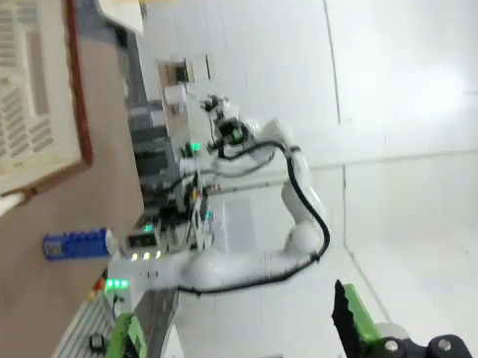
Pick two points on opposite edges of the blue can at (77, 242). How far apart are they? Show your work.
True span ~ 4.8 cm
Edges: (76, 232), (79, 259)
Span in pixels = sqrt((79 - 76)**2 + (259 - 232)**2) = 27 px
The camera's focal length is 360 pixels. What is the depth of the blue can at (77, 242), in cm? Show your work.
Distance = focal length * true span / span in pixels = 360 * 4.8 / 27 = 64.0 cm
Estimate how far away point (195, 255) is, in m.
1.139
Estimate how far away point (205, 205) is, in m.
3.441
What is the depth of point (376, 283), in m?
3.810
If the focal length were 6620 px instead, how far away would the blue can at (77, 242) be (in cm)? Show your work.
Distance = focal length * true span / span in pixels = 6620 * 4.8 / 27 = 1176.9 cm
